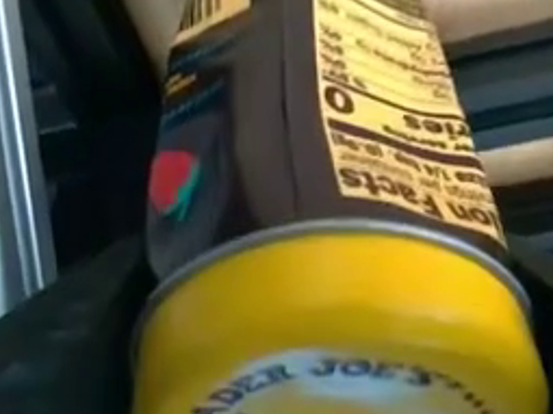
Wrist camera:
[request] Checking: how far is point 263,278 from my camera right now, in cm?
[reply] 7.1 cm
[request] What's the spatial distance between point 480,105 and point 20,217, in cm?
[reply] 11.2 cm
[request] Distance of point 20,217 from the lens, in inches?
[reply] 4.7 in
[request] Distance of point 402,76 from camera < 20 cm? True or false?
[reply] true
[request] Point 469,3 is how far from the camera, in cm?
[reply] 16.7 cm
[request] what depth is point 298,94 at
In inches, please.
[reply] 3.5 in
